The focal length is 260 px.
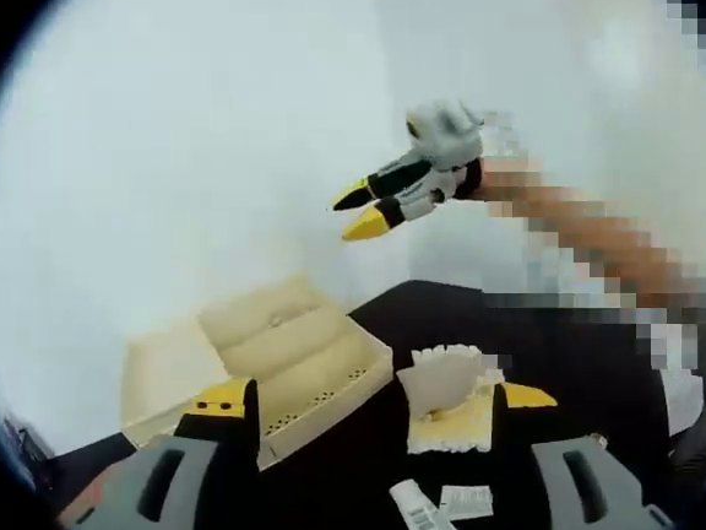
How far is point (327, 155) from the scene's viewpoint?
51.6 cm

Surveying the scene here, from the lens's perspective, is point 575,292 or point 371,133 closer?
point 575,292

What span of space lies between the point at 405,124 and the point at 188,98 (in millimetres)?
533

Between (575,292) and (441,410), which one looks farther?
(575,292)

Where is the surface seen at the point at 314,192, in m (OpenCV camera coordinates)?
(-0.079, -0.147, 0.509)

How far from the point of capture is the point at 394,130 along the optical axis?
643mm

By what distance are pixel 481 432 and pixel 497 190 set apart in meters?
0.289

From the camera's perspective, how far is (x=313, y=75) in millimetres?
449

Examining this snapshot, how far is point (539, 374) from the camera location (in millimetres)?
296

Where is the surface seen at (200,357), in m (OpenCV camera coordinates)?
(-0.169, 0.100, 0.238)

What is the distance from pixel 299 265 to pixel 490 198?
0.366 m

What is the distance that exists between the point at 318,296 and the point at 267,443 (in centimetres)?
26.5

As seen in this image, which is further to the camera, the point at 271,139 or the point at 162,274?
the point at 271,139

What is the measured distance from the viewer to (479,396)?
0.277 meters

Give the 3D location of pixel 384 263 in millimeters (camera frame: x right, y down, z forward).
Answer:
(82, -5, 684)

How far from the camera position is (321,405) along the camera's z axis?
0.278 metres

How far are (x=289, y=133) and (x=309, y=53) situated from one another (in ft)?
0.702

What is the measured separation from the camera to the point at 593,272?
15.34 inches

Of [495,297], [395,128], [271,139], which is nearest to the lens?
[271,139]

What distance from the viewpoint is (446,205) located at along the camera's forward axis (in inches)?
24.57

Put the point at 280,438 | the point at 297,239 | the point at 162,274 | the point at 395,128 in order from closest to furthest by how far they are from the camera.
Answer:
the point at 280,438 < the point at 162,274 < the point at 297,239 < the point at 395,128

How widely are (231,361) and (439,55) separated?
0.781m

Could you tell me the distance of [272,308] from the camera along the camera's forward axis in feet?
1.405
